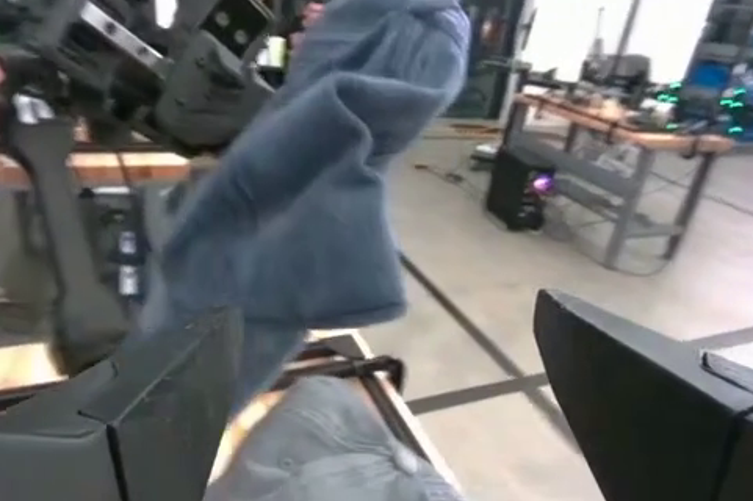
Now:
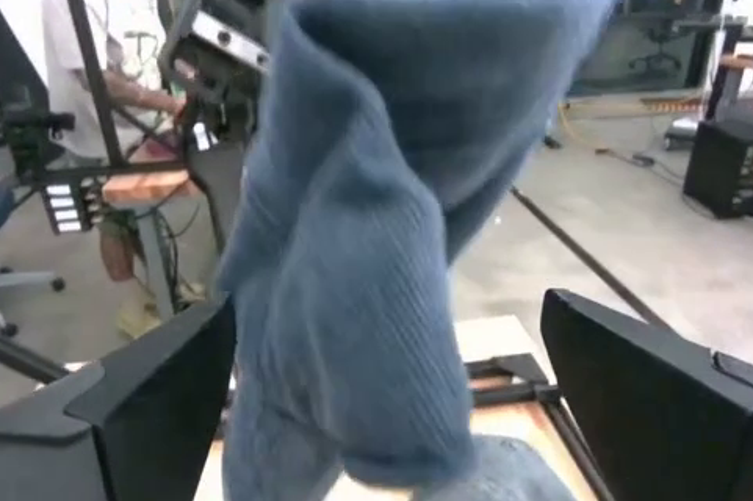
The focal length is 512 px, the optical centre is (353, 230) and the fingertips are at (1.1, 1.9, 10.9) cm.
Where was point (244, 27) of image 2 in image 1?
[125, 19]
